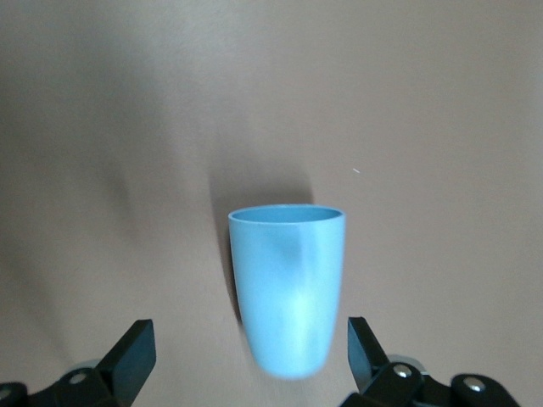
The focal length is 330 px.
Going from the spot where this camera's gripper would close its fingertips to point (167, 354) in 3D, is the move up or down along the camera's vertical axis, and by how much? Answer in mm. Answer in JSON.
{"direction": "down", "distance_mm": 52}

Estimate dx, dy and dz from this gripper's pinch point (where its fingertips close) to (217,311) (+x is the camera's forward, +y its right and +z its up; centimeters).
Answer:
(8.8, -3.2, -2.2)

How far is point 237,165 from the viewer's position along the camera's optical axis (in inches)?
9.82

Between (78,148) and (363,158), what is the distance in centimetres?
21.4

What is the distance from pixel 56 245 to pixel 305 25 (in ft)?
0.810

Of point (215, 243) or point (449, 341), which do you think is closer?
point (215, 243)

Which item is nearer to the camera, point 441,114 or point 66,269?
point 66,269

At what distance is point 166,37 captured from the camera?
23.7 centimetres

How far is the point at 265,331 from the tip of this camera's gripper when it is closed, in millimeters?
82

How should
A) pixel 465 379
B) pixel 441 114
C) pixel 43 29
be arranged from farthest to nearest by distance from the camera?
pixel 441 114 → pixel 43 29 → pixel 465 379

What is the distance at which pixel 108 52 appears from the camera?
9.03 inches

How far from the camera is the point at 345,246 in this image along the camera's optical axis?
269mm

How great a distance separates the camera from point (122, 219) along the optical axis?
9.25 inches

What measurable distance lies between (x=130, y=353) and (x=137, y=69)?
193 millimetres

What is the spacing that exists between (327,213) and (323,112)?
0.081 m

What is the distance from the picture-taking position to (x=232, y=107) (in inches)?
9.76

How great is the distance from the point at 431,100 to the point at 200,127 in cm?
19.6

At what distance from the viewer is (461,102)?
286 millimetres

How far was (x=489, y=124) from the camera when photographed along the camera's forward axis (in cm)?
29.3

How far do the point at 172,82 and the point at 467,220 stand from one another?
27.3cm

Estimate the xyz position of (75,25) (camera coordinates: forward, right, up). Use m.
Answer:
(0.225, -0.137, 0.124)

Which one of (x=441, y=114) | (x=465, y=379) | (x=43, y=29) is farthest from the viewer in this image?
(x=441, y=114)

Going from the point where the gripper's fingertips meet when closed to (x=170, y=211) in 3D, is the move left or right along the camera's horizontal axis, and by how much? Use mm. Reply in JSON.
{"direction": "left", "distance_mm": 65}

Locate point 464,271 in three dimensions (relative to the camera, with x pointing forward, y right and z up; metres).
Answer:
(0.295, 0.173, -0.061)

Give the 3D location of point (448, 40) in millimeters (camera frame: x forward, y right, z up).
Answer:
(282, 152, 143)

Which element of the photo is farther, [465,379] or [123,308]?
[123,308]

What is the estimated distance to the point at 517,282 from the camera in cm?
30.7
